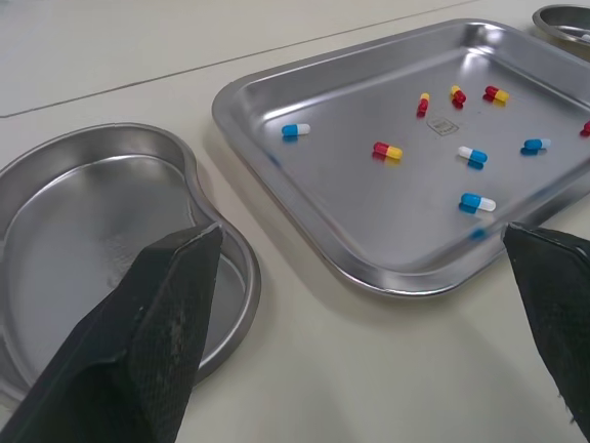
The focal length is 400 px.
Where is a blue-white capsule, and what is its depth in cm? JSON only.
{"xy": [472, 201], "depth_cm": 24.4}
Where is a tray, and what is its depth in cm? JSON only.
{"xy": [385, 222], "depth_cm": 23.7}
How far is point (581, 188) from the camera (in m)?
0.233
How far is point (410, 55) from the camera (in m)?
0.362
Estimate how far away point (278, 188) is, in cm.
21.7
